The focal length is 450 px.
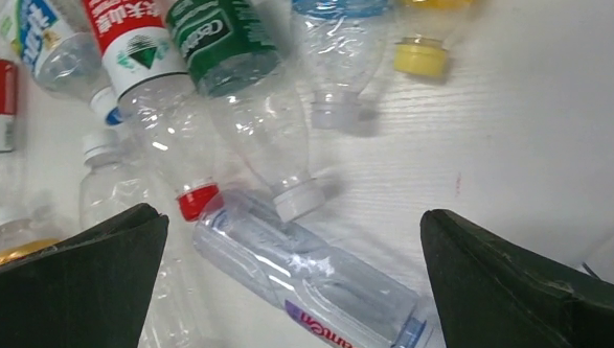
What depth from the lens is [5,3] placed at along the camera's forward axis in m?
0.359

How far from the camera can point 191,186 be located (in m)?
0.331

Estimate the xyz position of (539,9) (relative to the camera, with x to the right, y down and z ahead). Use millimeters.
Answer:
(141, -100, 271)

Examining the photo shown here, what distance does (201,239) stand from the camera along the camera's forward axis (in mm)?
315

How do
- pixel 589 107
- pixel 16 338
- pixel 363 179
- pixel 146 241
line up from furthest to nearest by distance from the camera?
pixel 363 179
pixel 589 107
pixel 146 241
pixel 16 338

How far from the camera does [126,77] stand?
318 mm

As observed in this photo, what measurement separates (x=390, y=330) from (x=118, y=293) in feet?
0.635

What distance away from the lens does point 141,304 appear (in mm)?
131

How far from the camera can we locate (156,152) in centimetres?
33.1

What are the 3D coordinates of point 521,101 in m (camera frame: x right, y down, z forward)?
(0.132, -0.045, 0.278)

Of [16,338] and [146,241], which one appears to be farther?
[146,241]

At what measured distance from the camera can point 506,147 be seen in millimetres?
283

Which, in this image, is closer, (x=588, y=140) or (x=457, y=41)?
(x=588, y=140)

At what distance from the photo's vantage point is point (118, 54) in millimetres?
319

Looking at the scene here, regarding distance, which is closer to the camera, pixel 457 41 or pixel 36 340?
pixel 36 340

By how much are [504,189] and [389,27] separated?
0.410 ft

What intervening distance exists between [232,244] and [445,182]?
14.7 cm

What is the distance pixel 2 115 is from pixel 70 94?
124 millimetres

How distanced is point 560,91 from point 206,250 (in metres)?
0.248

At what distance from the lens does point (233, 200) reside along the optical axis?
326 mm

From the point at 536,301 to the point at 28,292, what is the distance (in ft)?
0.286

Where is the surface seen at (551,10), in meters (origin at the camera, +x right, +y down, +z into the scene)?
(0.147, -0.098, 0.269)

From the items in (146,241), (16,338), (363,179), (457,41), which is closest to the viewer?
(16,338)
